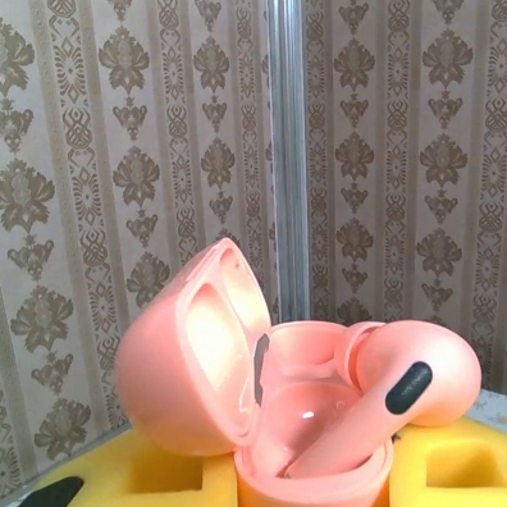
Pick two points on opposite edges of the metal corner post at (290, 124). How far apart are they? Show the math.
Actual size ≈ 5.4 cm
Opposite edges: (272, 125), (305, 124)
Size in pixels = √((305 - 272)² + (125 - 124)²) = 33 px
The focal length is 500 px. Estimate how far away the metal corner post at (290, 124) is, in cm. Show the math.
Distance = focal length × actual size / size in pixels = 500 × 5.4 / 33 = 81.8 cm
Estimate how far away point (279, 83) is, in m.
0.790
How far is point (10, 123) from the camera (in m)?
0.482
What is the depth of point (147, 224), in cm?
63.4
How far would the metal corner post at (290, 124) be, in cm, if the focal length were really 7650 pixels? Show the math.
Distance = focal length × actual size / size in pixels = 7650 × 5.4 / 33 = 1251.8 cm
